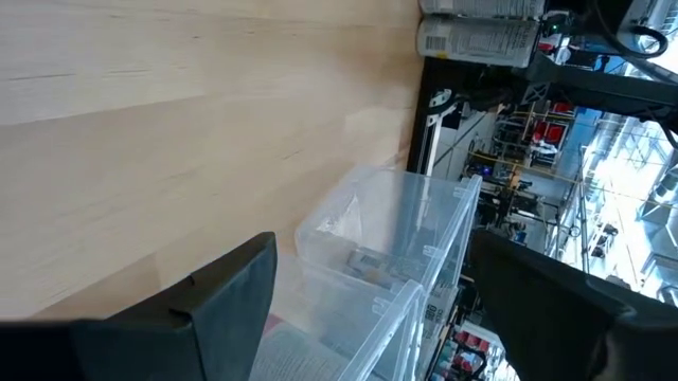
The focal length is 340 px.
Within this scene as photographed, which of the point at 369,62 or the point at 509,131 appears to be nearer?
the point at 369,62

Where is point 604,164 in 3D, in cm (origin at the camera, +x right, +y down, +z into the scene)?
(334.3, -29.0, 425.0)

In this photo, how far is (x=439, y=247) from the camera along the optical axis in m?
0.29

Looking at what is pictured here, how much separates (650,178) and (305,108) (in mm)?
5181

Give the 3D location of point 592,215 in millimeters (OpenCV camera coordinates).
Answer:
(3220, 346, 4282)

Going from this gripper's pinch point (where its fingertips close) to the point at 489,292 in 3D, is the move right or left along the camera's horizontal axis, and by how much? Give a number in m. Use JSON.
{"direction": "right", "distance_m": 0.031}

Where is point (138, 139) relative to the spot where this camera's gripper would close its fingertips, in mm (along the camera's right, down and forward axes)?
(-121, -46, 81)

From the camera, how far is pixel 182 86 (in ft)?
0.67

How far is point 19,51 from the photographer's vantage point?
138 millimetres

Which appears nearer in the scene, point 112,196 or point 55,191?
point 55,191

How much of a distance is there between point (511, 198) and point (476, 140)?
92.2 cm

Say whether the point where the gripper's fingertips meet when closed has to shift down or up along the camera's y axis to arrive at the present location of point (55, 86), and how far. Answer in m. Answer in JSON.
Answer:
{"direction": "up", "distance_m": 0.064}

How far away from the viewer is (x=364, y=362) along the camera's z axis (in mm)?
168

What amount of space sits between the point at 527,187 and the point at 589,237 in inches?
36.87

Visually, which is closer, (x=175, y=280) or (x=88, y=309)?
(x=88, y=309)

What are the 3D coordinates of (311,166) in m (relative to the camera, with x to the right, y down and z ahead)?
(-0.025, -0.022, 0.355)

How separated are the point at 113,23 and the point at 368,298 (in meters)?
0.21

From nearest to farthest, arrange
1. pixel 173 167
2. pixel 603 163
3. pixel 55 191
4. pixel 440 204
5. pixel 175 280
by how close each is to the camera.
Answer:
pixel 55 191, pixel 173 167, pixel 175 280, pixel 440 204, pixel 603 163

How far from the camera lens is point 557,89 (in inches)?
19.52

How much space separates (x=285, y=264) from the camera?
29.9 centimetres

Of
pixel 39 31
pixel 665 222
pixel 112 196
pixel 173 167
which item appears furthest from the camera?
pixel 665 222

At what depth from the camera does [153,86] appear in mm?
189

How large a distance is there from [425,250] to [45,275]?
9.96 inches

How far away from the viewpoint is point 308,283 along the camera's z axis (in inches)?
10.81

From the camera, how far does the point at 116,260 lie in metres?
0.20

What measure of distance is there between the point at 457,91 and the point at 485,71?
0.05 metres

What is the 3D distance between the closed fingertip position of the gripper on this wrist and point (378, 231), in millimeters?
233
